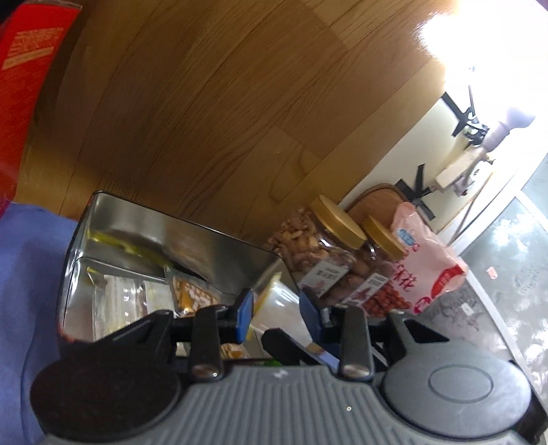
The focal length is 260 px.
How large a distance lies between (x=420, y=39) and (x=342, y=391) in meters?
0.35

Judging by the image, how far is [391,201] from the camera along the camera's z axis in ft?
1.33

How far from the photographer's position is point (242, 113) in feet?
0.78

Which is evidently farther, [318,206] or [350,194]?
[350,194]

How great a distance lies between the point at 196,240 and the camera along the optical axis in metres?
0.22

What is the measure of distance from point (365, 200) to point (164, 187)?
292mm

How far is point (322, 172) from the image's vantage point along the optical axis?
1.091 ft

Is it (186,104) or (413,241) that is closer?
(186,104)

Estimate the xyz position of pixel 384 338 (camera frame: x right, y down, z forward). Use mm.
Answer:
(42, 41, 90)

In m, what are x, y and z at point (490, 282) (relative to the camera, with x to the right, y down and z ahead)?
(0.544, 0.123, 0.481)

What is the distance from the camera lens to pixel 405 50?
8.51 inches

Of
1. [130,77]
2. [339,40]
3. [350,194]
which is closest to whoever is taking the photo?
[130,77]

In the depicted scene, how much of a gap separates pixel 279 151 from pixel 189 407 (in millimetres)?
277

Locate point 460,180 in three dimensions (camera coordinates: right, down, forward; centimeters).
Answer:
(32.2, -9.7, 36.6)

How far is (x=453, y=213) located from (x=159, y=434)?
730 mm

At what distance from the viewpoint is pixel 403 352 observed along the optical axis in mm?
67

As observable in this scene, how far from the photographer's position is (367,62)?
0.727ft

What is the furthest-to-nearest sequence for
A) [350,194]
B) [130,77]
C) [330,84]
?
[350,194], [330,84], [130,77]

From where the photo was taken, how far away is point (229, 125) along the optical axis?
0.24 metres

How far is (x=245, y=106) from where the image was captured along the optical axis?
0.762 feet

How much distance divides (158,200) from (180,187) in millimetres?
33

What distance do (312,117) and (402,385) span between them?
0.892ft

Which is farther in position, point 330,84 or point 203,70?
point 330,84
